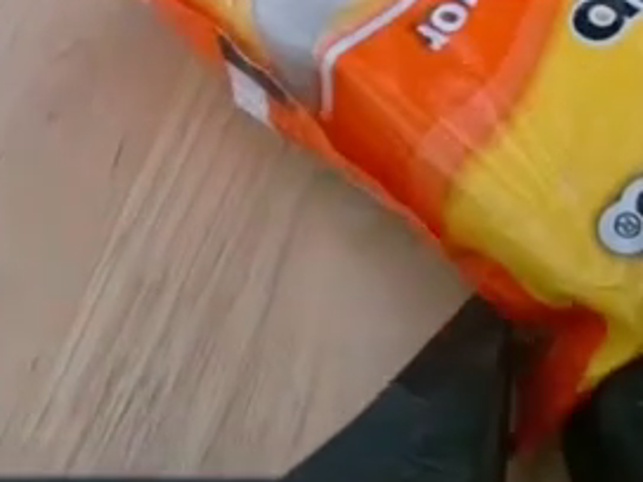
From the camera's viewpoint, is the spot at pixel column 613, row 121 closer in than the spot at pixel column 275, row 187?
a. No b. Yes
b
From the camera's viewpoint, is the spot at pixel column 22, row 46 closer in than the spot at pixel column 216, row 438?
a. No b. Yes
a
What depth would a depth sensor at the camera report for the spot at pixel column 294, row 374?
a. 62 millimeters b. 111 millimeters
b
